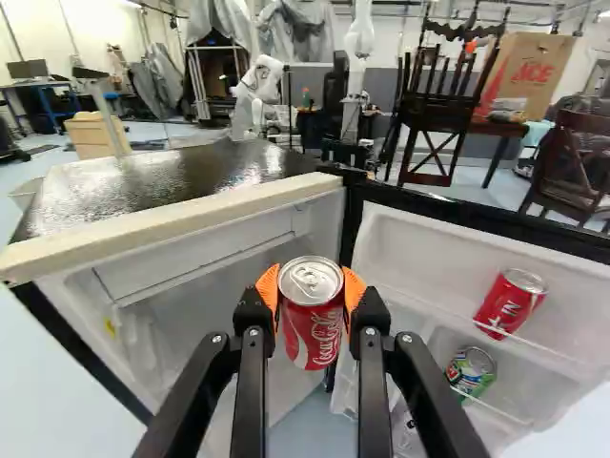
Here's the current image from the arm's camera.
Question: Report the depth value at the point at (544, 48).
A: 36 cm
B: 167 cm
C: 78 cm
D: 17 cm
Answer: B

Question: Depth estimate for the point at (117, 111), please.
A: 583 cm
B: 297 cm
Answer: A

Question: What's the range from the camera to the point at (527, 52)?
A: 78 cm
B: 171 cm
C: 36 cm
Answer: B

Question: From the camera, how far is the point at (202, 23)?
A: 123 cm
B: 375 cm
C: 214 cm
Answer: B

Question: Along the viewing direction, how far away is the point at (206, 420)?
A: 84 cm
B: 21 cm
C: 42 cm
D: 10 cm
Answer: D

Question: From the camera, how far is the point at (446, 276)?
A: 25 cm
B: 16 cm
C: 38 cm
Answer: C

